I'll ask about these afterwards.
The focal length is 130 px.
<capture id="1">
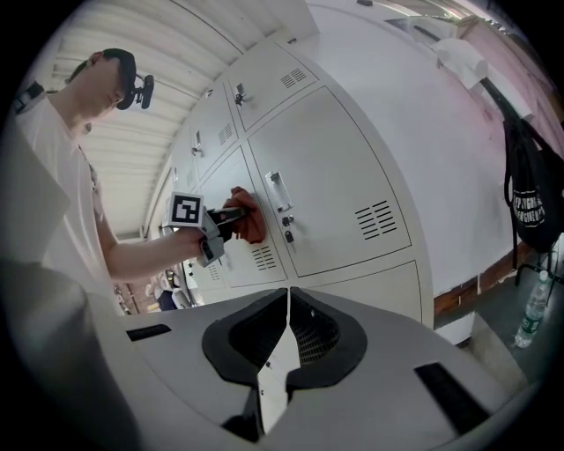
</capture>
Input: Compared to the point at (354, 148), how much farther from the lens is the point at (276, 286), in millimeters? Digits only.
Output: 111
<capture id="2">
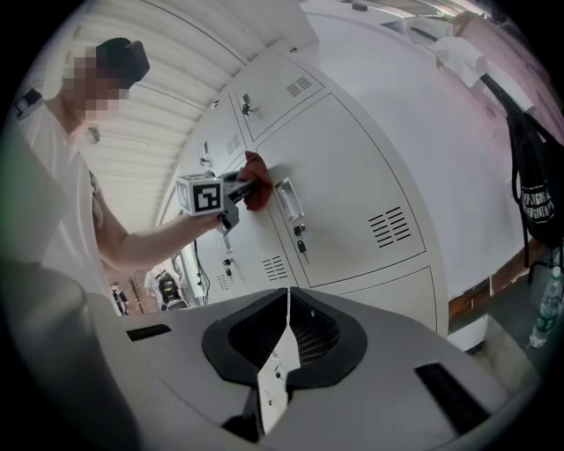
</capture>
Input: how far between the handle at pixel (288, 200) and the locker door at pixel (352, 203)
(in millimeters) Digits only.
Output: 144
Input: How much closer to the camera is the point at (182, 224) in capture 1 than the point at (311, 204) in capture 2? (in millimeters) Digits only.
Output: 73
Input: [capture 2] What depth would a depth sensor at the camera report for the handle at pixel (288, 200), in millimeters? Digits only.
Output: 313
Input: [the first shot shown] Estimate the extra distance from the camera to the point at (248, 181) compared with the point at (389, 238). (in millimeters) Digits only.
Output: 145
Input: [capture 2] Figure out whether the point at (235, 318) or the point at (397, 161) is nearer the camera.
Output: point at (235, 318)
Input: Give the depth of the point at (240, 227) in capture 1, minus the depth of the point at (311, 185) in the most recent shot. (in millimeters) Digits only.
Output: 47
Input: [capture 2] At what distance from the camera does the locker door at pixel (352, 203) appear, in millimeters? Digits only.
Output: 240
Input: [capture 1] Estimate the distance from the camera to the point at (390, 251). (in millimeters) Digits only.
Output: 210
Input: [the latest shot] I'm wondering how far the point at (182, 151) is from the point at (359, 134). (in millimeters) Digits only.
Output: 2324
